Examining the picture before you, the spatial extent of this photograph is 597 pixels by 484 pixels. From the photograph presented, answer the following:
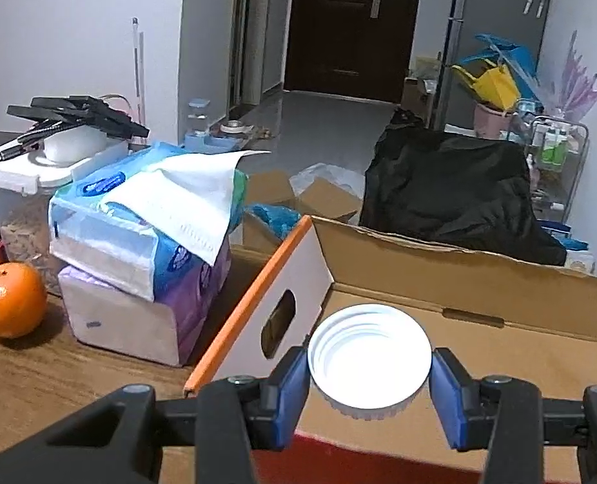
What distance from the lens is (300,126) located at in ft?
11.662

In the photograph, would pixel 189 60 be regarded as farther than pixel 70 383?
Yes

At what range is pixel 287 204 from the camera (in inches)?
73.12

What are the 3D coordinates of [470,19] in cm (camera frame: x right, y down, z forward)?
(96.4, -130.5, 246.0)

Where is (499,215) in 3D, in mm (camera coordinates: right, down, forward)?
(589, -78, 1331)

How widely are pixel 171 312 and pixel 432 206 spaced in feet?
3.881

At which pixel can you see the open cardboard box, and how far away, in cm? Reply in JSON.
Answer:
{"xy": [476, 307], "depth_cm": 41.5}

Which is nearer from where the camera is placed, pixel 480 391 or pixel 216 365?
pixel 480 391

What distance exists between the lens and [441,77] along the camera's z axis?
8.982ft

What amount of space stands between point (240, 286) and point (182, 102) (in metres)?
2.448

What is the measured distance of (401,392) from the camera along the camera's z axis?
0.462 ft

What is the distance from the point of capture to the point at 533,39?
7.964ft

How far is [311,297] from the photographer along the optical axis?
400 millimetres

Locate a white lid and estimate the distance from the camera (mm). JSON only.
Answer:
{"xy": [370, 359], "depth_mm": 152}

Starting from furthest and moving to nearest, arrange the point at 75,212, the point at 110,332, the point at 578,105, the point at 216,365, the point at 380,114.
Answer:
the point at 380,114 → the point at 578,105 → the point at 110,332 → the point at 75,212 → the point at 216,365

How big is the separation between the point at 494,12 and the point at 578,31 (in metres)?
0.708

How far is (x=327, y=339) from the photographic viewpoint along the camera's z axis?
6.11 inches

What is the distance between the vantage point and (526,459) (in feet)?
0.218

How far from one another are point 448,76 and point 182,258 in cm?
272.8
